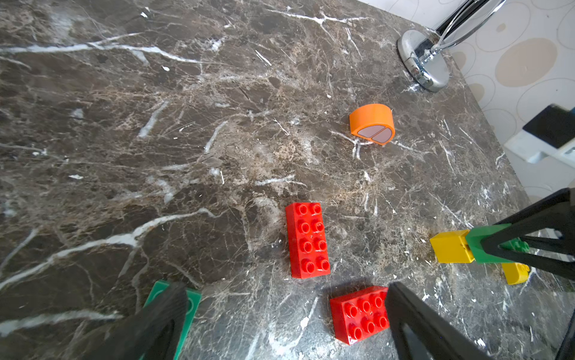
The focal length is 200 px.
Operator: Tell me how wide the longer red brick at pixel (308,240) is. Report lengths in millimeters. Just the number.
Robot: 36
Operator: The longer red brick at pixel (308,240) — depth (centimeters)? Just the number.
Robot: 18.9
